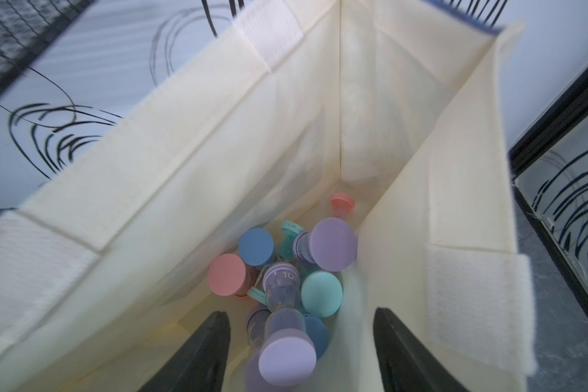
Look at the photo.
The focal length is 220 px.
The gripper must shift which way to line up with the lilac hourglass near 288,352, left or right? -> Left.
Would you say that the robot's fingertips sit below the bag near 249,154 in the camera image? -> Yes.
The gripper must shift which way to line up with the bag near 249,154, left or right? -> Left.
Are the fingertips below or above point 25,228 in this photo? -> Below.
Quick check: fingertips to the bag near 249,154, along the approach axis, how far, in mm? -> About 93 millimetres.
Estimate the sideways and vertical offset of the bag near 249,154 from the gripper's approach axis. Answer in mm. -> 40 millimetres left, then 41 millimetres up.
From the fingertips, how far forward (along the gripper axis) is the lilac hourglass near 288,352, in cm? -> About 3 centimetres.
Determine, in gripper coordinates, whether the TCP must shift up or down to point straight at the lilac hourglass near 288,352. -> Down.
